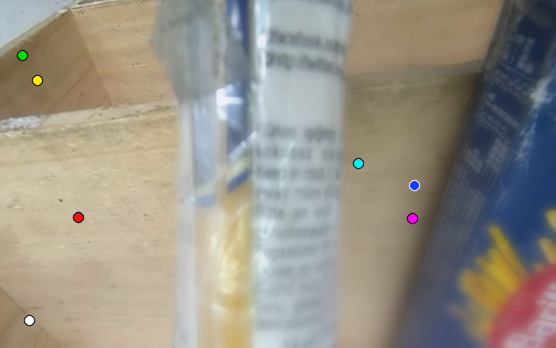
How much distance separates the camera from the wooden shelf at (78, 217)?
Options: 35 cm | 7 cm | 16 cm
16 cm
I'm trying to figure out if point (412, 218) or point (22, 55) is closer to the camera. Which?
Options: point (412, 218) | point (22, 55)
point (412, 218)
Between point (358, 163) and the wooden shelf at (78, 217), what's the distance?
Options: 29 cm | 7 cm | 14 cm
14 cm
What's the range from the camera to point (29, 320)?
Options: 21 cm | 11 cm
21 cm
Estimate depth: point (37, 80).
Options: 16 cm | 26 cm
26 cm
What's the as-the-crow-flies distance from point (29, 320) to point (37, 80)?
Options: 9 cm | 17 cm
17 cm
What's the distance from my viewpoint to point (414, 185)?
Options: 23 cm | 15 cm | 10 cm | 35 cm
15 cm
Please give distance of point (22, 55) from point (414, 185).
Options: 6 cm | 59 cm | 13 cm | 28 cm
28 cm
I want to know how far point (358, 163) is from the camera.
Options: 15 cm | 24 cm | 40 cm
15 cm
